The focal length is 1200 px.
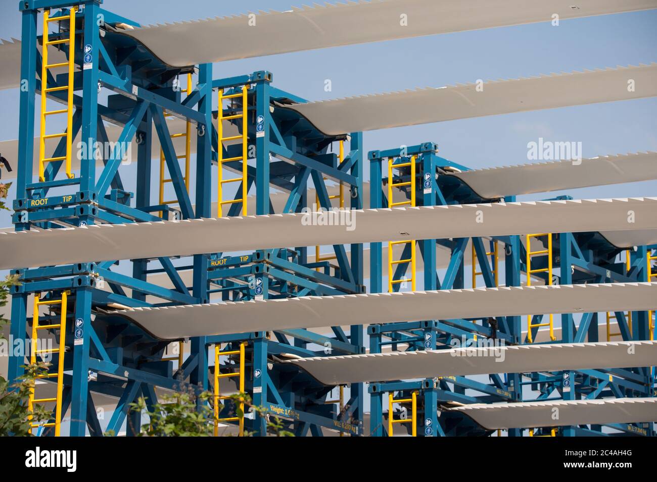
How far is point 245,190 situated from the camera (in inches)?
925

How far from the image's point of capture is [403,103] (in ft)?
77.3

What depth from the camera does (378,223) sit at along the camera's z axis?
1931 cm

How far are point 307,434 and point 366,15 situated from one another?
8.92 meters

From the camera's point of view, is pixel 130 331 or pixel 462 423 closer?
pixel 130 331

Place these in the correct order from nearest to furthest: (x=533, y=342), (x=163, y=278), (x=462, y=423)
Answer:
(x=462, y=423)
(x=533, y=342)
(x=163, y=278)

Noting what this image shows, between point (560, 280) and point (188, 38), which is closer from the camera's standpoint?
point (188, 38)

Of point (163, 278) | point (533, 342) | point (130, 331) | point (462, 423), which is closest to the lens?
point (130, 331)

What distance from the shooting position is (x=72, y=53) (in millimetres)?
20156

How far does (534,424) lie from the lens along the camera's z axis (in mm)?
25469

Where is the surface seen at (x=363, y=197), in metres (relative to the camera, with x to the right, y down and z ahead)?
(0.87, -1.11, 30.25)

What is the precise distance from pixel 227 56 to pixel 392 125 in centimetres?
400

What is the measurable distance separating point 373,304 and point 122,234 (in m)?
4.57

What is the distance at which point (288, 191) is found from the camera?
26469mm

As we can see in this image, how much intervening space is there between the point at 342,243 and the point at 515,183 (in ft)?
26.1

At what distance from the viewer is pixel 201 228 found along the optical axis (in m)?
19.1

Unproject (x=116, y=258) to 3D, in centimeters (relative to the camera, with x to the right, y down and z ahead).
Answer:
(-350, 29, 1989)

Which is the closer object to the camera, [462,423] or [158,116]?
[158,116]

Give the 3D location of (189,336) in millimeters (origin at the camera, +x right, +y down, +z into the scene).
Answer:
(-2513, 1730, 21750)

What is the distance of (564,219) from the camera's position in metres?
19.6

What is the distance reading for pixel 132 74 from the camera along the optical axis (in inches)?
874

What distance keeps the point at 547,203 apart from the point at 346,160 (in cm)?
827

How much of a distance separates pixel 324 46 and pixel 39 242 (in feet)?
20.1
